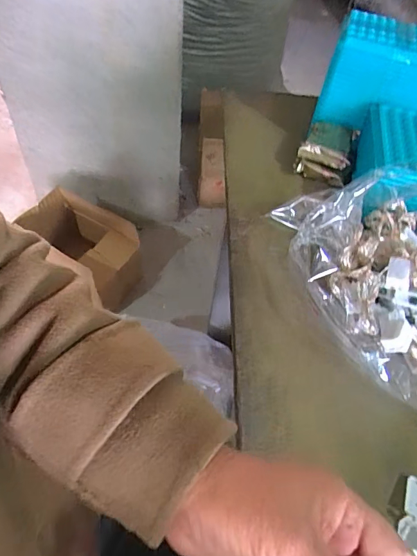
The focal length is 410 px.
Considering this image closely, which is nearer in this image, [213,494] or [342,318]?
[213,494]

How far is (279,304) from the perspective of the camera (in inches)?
15.13

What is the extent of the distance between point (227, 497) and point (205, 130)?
4.808ft

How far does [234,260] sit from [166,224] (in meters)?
0.986

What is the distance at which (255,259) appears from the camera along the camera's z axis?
41.7 cm

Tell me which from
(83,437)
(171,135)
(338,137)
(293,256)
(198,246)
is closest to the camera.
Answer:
(83,437)

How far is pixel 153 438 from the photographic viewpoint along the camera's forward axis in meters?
0.211

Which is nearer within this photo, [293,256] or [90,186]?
[293,256]

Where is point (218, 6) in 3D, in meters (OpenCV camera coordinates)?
(0.029, -0.770, 1.132)

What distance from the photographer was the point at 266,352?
14.01 inches

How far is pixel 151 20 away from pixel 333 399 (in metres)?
0.863

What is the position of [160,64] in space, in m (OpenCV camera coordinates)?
(-0.111, -0.499, 0.939)

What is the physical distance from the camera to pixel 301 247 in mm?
349

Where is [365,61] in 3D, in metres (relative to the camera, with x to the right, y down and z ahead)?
(0.172, -0.238, 0.439)

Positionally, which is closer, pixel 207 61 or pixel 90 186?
pixel 90 186

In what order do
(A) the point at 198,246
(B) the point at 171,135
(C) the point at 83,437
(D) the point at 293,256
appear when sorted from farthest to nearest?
1. (A) the point at 198,246
2. (B) the point at 171,135
3. (D) the point at 293,256
4. (C) the point at 83,437

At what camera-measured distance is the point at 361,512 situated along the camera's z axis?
20.6 cm

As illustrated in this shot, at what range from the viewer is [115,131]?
41.57 inches

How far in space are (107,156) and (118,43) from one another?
0.301 metres

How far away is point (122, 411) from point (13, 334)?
8.6 centimetres

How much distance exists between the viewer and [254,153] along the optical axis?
530 millimetres

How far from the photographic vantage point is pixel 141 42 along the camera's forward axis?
2.935 ft

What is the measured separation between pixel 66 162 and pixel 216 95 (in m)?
0.559
